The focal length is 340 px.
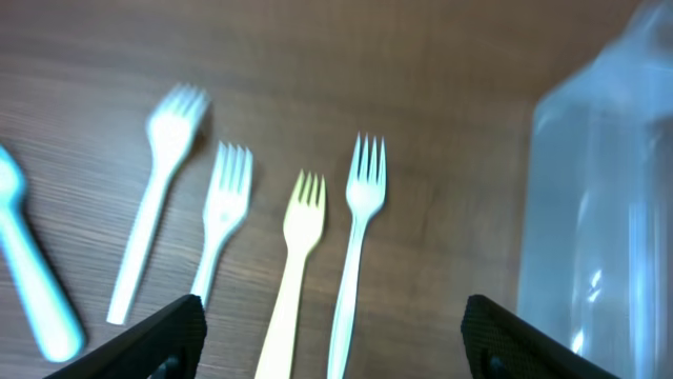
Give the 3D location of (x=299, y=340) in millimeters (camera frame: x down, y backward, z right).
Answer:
(99, -225, -25)

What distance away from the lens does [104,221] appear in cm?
22.7

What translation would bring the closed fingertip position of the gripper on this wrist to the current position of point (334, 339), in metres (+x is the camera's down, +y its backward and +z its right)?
(0.065, -0.130, 0.000)

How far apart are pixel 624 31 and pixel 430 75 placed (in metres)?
0.192

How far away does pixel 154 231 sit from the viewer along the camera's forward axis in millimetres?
229

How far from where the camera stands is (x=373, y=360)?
0.744 feet

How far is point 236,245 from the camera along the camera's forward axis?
0.233m

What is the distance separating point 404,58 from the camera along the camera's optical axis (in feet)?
0.906

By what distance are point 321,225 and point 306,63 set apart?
12.8 cm

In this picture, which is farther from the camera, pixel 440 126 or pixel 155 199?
pixel 440 126

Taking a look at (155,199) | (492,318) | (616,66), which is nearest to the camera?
(492,318)

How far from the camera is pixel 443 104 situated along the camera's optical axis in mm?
271

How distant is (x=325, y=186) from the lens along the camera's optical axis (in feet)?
0.809

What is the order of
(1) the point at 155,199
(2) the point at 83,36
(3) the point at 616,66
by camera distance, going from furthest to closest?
(3) the point at 616,66, (2) the point at 83,36, (1) the point at 155,199

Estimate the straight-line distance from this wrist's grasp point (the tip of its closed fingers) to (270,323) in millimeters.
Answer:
145

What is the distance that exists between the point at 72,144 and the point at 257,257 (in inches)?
5.97

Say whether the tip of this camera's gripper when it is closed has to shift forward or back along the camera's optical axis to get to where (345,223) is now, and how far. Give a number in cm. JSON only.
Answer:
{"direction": "forward", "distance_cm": 14.8}

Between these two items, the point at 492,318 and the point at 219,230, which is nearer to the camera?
the point at 492,318

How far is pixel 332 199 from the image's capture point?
0.246 meters

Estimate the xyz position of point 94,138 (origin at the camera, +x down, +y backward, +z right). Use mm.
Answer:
(-37, -238, -171)

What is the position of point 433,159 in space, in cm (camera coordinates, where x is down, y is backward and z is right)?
(-2.4, -26.1, 7.4)

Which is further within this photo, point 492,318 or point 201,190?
point 201,190

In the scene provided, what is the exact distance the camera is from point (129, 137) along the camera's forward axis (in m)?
0.241

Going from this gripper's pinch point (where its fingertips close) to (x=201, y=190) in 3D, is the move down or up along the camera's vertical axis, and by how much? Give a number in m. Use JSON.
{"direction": "up", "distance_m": 0.034}

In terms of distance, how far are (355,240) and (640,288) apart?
22.1 centimetres

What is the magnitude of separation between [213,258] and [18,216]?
0.420 ft

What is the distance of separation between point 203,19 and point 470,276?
28.1 centimetres
